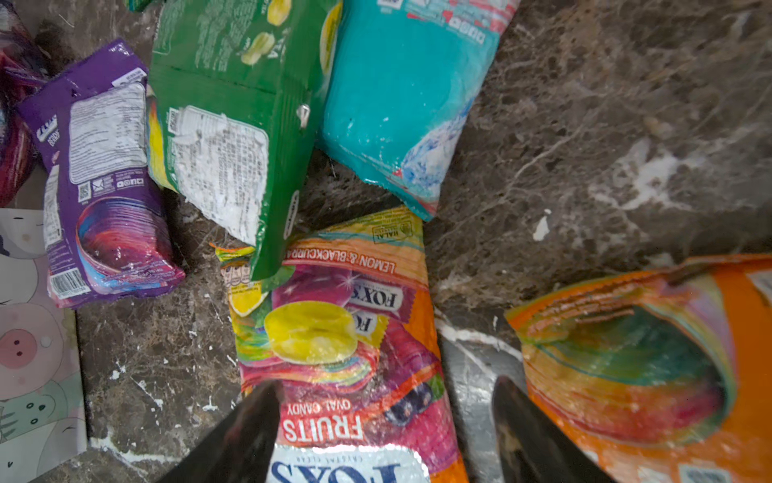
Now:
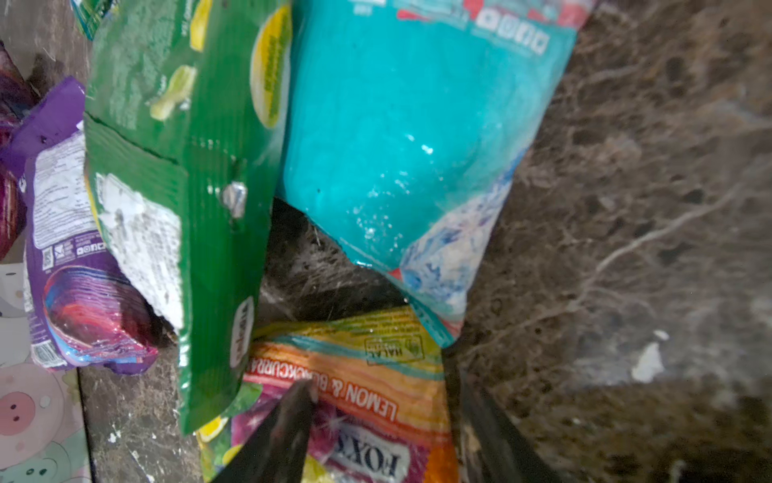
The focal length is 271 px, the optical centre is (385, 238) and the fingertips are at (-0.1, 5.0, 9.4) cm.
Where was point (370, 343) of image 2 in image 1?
[376, 229]
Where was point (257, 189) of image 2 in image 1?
[314, 112]
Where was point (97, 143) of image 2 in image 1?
[177, 84]
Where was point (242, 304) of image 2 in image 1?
[295, 192]
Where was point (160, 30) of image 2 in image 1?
[245, 8]
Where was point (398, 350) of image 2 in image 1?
[395, 232]
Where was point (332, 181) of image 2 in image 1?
[360, 112]
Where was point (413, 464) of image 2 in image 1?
[405, 298]
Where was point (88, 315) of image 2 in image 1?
[123, 240]
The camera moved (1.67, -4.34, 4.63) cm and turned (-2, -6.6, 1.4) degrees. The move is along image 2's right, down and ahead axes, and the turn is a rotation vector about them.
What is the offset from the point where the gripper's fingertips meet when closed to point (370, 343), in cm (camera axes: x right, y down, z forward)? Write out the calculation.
In image 1: (376, 229)
Lens distortion: small
Without the rotation = (376, 229) rotated by (2, 6.6, -1.4) degrees = (407, 219)
Shift in y = 219 - 343 = -124 px
Pixels from centre = 219 - 238 = -19 px
Depth = (focal length · move down - pixels from centre · move ahead) / shift = (271 · (-4.34) - (-19) · 4.63) / (-124) = (-1176.14 - (-87.97)) / (-124) = -1088.17 / (-124) = 8.8 cm
Right of the camera ≈ -0.5 cm
Down from the camera ≈ 3.2 cm
From the fingertips = (right, down, depth) - fingertips = (-0.5, 3.2, 8.8) - (-0.1, 5.0, 9.4) = (-0.4, -1.8, -0.6) cm
Would closing now pinch that exact spot? no
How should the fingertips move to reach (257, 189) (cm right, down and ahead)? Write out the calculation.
In image 1: (314, 112)
Lens distortion: small
Without the rotation = (314, 112) rotated by (2, 6.6, -1.4) degrees = (343, 105)
Shift in x = 343 - 257 = 86 px
Pixels from centre = 343 - 385 = -42 px
Depth = (focal length · move right - pixels from centre · move ahead) / shift = (271 · 1.67 - (-42) · 4.63) / 86 = (452.57 - (-194.46)) / 86 = 647.03 / 86 = 7.5 cm
Right of the camera = (x - centre x) · depth / focal length = (257 - 385) · 7.5 / 271 = -3.5 cm
Down from the camera = (y - centre y) · depth / focal length = (189 - 238) · 7.5 / 271 = -1.4 cm
From the fingertips = (right, down, depth) - fingertips = (-3.5, -1.4, 7.5) - (-0.1, 5.0, 9.4) = (-3.4, -6.4, -1.9) cm
Would closing now pinch that exact spot? no
